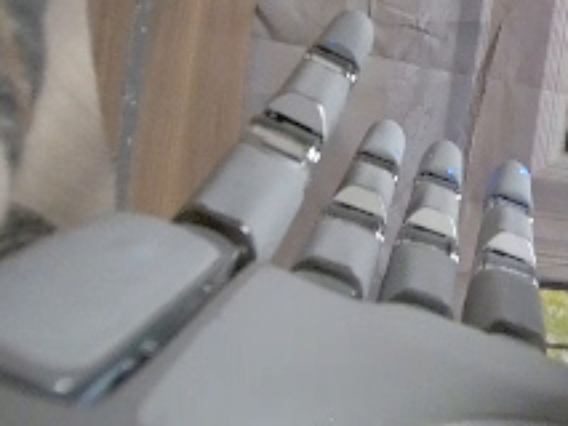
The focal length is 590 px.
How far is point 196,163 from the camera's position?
15.72 inches

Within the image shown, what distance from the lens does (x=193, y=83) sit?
0.368 metres

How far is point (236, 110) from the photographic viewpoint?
19.42 inches

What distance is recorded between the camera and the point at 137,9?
0.268 m

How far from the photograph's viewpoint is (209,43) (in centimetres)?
39.3

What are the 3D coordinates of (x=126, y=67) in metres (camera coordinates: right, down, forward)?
(-0.059, -0.055, 0.268)

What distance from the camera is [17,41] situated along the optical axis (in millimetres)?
95

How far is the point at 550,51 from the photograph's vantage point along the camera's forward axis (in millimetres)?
490

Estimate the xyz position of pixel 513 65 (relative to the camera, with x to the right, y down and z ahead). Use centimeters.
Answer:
(20.2, -12.3, 49.5)

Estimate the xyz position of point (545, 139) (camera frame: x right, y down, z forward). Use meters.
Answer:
(0.234, -0.061, 0.498)

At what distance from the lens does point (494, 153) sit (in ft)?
1.655

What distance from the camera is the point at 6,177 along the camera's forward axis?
0.099m
